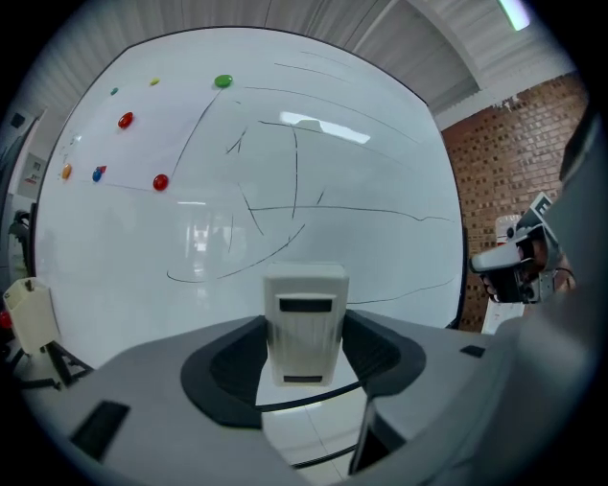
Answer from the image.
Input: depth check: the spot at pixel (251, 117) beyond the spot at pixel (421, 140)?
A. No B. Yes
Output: A. No
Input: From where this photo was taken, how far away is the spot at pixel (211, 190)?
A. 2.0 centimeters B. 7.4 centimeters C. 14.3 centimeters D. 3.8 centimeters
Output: C. 14.3 centimeters
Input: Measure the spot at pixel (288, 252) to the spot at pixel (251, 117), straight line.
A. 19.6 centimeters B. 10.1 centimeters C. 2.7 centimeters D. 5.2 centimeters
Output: A. 19.6 centimeters
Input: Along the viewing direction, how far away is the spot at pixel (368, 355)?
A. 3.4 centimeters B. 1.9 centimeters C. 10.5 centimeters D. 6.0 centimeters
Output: D. 6.0 centimeters
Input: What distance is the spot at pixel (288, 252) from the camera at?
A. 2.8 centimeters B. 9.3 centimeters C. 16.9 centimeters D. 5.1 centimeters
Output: C. 16.9 centimeters
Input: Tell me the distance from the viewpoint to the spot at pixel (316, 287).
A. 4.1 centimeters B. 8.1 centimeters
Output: B. 8.1 centimeters
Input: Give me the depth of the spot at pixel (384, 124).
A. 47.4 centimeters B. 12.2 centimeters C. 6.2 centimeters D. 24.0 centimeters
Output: D. 24.0 centimeters
